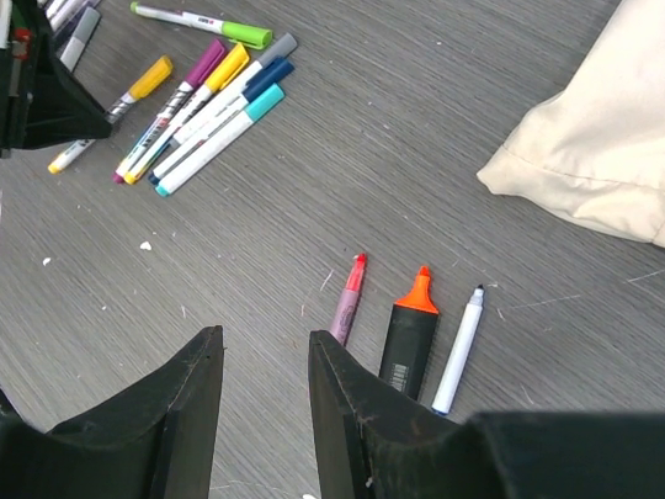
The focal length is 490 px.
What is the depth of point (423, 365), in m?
0.29
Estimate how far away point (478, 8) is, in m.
0.31
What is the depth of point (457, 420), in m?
0.29
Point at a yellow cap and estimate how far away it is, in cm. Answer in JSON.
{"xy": [159, 72], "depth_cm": 39.1}
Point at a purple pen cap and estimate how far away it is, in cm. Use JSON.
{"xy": [213, 54], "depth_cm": 37.5}
